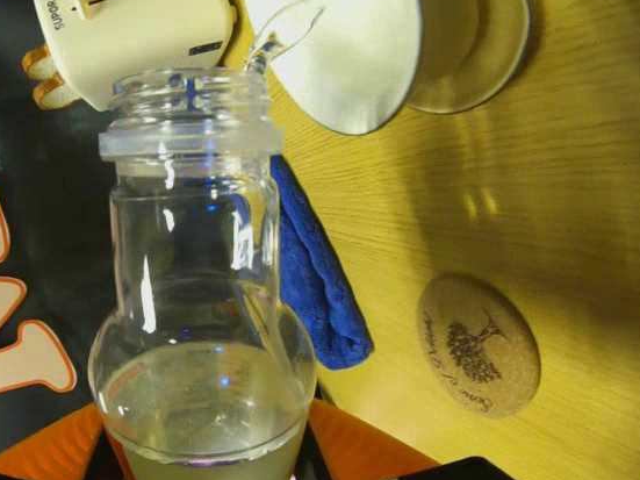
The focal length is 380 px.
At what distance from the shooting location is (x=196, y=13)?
21.7 centimetres

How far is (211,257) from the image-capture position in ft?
0.240

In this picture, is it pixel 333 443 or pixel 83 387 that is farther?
pixel 83 387

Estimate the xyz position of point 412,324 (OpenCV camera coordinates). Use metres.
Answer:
(0.066, 0.064, 0.244)

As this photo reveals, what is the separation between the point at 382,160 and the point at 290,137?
112 mm

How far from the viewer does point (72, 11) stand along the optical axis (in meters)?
0.172

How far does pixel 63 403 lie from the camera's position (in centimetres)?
38.1

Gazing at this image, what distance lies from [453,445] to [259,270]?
0.876 ft

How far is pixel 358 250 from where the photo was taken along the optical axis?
0.271 metres

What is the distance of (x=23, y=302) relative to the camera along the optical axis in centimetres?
35.5

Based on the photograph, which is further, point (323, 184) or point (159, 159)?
point (323, 184)

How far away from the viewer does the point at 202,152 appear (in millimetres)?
66

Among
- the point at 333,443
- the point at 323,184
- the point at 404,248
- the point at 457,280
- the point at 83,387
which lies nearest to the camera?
the point at 333,443

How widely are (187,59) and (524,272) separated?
11.92 inches

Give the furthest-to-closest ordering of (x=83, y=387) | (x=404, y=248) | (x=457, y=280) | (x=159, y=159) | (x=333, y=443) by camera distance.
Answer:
(x=83, y=387)
(x=404, y=248)
(x=457, y=280)
(x=333, y=443)
(x=159, y=159)

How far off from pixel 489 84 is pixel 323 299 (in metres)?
0.231

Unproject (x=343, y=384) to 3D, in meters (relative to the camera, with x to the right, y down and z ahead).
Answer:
(0.039, 0.203, 0.440)

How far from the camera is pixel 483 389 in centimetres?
18.5

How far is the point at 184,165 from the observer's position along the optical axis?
66 millimetres

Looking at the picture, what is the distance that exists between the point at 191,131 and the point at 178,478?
0.309 feet

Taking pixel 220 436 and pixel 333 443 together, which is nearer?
pixel 220 436

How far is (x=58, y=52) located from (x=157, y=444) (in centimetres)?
27.7

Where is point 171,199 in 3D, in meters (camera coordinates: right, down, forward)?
(-0.028, -0.009, 0.067)
